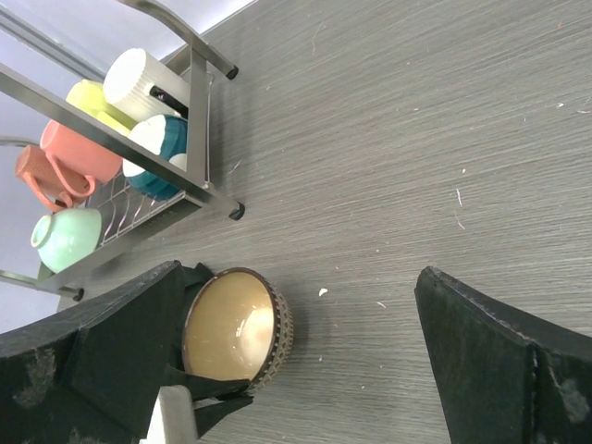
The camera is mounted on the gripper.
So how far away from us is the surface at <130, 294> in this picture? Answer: 111 mm
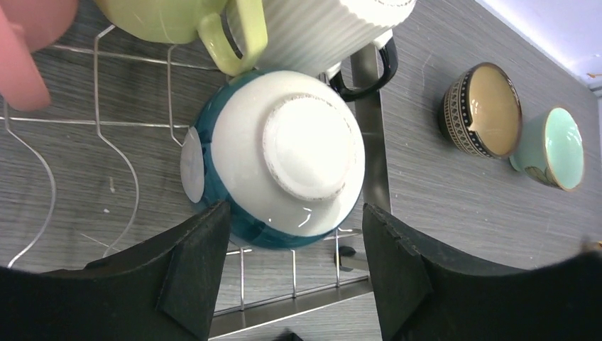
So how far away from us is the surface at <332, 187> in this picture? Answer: 147 mm
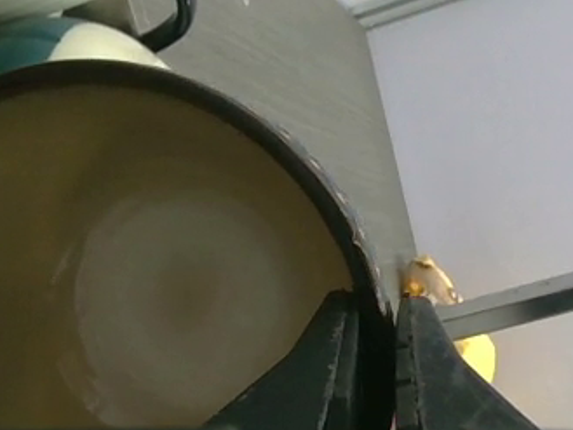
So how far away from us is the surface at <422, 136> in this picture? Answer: 986 mm
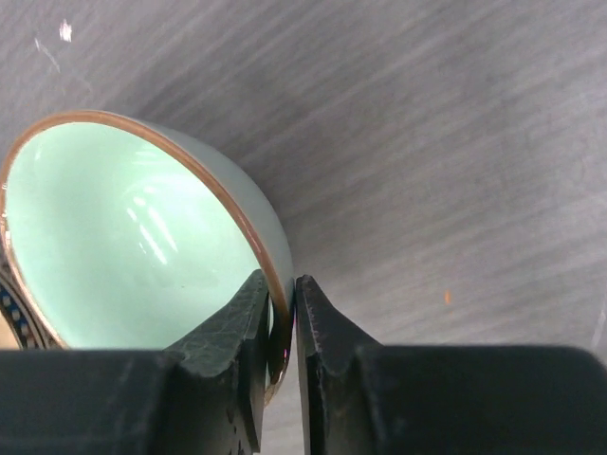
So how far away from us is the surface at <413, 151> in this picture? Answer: 157 mm
